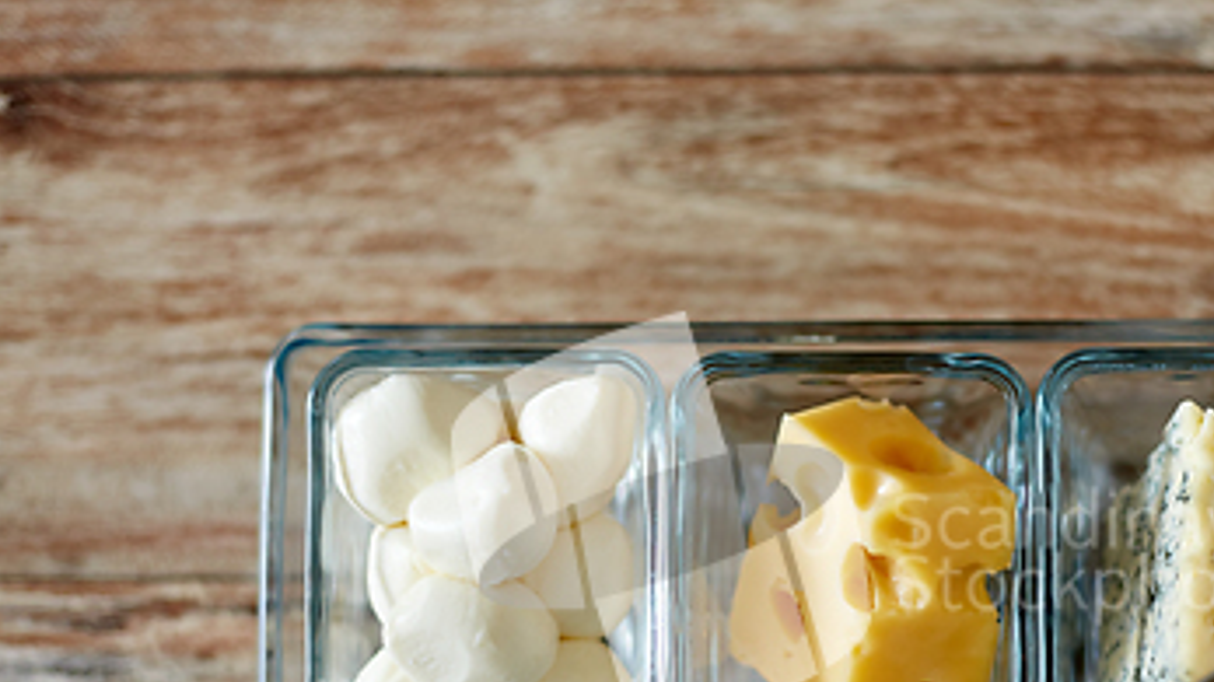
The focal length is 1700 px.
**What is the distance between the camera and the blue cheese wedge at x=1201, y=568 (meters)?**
0.355 m

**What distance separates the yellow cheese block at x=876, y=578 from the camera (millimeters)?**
350 mm

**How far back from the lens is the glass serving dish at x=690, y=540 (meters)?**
0.381 m

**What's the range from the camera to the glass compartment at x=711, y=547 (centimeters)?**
38.9 cm

